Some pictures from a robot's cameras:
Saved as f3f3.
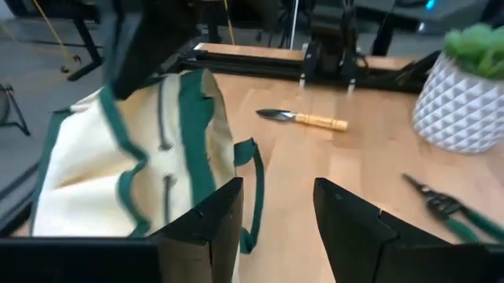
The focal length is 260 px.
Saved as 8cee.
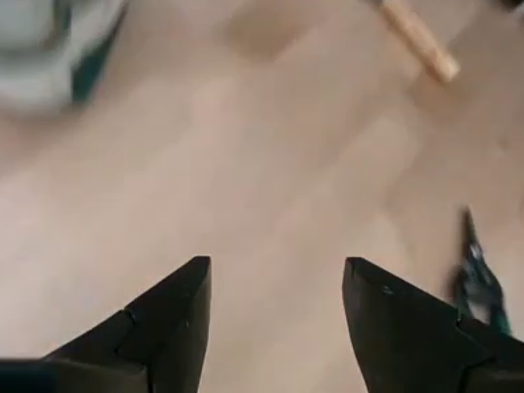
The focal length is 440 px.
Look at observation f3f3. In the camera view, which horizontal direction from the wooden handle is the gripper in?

Left.

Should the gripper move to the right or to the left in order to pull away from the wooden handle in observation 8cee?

Left.

